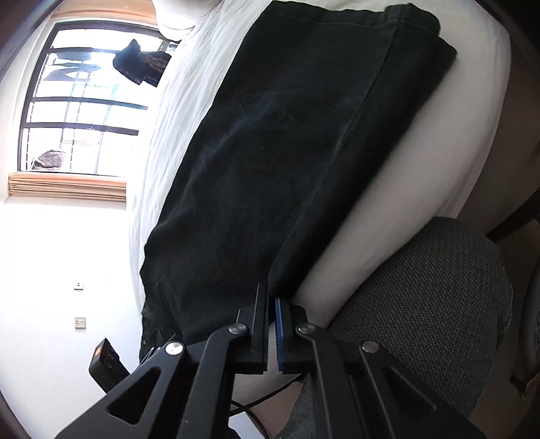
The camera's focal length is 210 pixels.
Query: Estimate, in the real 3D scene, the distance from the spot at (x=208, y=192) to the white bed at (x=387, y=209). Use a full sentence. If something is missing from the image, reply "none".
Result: From the spot at (x=208, y=192) to the white bed at (x=387, y=209) it is 14.3 cm.
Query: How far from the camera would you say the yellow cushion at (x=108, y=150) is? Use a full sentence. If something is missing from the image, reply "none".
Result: none
